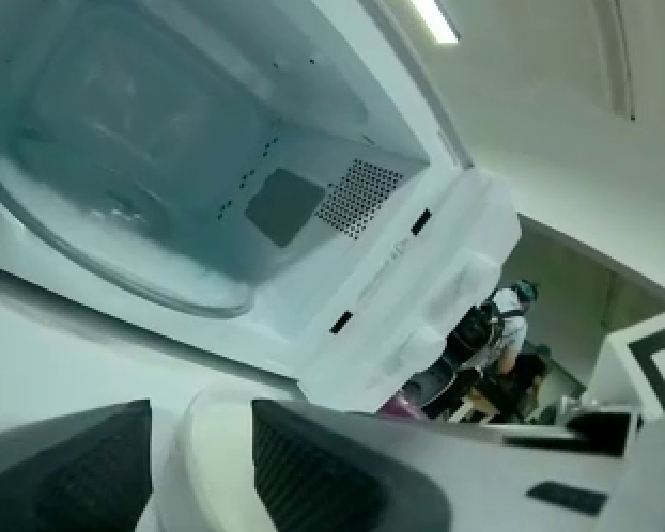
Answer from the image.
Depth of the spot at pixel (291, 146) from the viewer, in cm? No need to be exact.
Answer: About 37 centimeters from the camera.
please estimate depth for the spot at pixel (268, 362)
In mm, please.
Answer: 248 millimeters.
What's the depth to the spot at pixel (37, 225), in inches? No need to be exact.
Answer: It's 4 inches away.
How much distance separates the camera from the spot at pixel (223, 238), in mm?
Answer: The camera is 370 millimeters from the spot at pixel (223, 238).
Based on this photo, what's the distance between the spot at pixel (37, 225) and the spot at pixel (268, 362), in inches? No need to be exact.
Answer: Around 8 inches.
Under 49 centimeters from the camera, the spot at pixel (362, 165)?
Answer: Yes
